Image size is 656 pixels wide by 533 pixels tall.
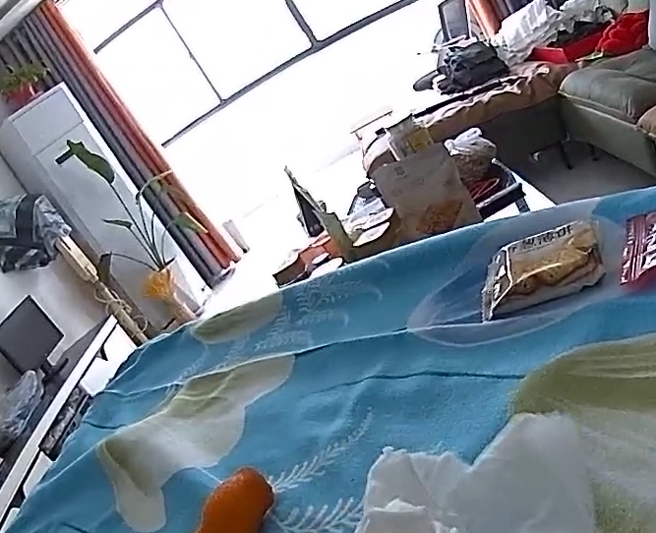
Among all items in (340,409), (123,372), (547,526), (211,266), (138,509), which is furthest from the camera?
(211,266)

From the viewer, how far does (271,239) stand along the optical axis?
412.4 cm

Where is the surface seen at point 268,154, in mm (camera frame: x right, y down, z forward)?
(-514, -942, 5002)

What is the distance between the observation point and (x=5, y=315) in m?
2.865

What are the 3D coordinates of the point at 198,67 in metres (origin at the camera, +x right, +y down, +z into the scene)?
(-1.108, -1.688, 4.788)

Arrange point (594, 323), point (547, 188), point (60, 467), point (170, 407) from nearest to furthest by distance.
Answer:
point (594, 323)
point (170, 407)
point (60, 467)
point (547, 188)

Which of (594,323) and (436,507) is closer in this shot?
(436,507)

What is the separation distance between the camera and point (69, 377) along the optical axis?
2548mm

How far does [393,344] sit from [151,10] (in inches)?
192.42

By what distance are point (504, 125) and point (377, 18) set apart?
9.330 ft

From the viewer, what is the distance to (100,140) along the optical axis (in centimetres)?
356.6

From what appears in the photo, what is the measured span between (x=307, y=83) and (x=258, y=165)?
78.7 centimetres

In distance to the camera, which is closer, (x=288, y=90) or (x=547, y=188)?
(x=547, y=188)

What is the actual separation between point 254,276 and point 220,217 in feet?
2.719

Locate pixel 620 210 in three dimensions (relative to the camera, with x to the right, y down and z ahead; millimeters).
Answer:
(144, -34, 281)

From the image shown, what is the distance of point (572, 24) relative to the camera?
2486mm

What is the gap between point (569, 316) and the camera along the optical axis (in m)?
0.238

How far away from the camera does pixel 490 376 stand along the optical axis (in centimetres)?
23.6

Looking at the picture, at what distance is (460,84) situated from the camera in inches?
109.52

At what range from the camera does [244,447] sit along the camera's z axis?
0.997 ft

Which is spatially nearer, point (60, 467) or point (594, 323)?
point (594, 323)

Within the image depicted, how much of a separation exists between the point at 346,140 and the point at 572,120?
115.58 inches

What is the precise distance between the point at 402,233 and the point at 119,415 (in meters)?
0.772
